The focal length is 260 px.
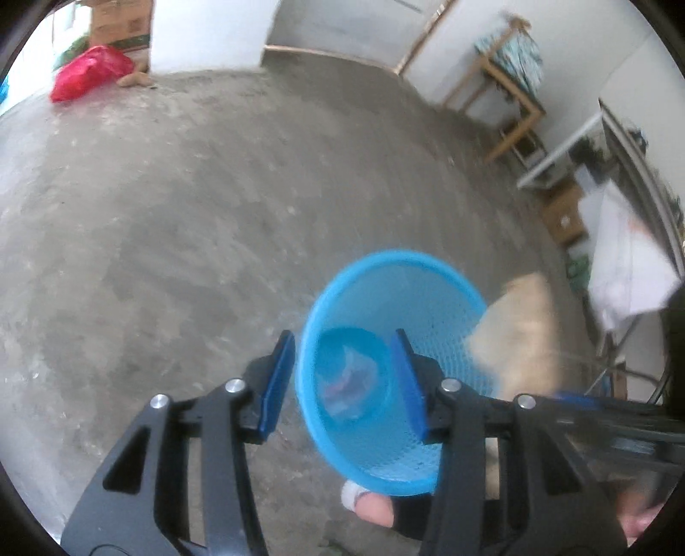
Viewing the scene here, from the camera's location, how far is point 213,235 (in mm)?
430

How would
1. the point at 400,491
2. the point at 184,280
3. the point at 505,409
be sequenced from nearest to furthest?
the point at 505,409 < the point at 400,491 < the point at 184,280

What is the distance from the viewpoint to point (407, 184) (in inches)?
28.38

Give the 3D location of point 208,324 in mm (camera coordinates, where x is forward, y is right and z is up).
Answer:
(372, -217, -75)

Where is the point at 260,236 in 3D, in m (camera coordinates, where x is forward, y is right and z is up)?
(0.468, -0.160, 0.076)

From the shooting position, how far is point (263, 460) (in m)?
0.320

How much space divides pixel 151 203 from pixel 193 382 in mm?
339

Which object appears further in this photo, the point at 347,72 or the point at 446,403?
the point at 347,72

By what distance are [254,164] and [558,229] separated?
1.543 metres

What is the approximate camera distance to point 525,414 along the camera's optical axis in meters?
0.060

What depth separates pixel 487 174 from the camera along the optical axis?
104.7 centimetres

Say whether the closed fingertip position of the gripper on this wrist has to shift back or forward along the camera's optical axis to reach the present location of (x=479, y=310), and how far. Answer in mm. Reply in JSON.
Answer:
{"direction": "forward", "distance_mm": 170}

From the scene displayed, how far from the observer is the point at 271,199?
1.675ft

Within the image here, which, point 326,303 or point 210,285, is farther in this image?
point 210,285

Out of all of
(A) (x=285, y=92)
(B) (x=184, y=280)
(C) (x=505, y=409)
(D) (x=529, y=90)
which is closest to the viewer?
(C) (x=505, y=409)

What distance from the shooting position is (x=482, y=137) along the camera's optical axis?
49.66 inches

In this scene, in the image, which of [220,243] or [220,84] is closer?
[220,243]

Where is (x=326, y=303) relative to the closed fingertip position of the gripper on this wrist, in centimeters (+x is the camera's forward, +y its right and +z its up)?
(9.9, -1.7, 1.2)

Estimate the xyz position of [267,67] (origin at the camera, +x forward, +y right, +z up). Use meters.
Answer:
(0.712, -0.288, 0.774)

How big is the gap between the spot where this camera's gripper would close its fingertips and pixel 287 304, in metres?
0.329

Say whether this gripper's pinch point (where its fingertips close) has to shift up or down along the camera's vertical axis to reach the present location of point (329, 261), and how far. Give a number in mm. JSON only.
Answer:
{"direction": "up", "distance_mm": 66}

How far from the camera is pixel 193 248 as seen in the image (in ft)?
1.328

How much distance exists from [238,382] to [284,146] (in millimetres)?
627

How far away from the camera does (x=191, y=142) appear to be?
47.6 centimetres

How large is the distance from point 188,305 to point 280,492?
0.338 metres

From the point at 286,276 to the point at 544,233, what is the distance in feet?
4.675

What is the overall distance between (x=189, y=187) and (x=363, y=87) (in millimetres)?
857
